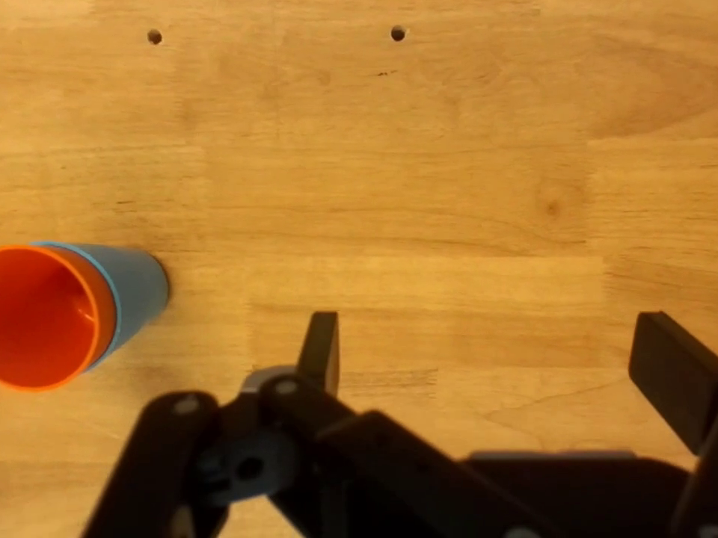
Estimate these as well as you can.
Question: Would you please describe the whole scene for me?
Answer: The photo looks down on a light wooden surface. At the left edge, an orange cup is nested inside a blue one, both lying on their side. Dark gripper parts fill much of the bottom, and the rest of the surface is mostly clear.

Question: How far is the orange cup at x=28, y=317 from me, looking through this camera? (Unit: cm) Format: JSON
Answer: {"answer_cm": 34.6}

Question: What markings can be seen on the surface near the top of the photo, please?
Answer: There are two small, dark round holes in the surface, along with a few small dark streaks.

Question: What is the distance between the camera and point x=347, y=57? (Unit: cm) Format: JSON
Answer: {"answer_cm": 35.6}

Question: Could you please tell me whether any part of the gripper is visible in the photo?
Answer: Yes, parts of the dark gripper are visible along the bottom and right side.

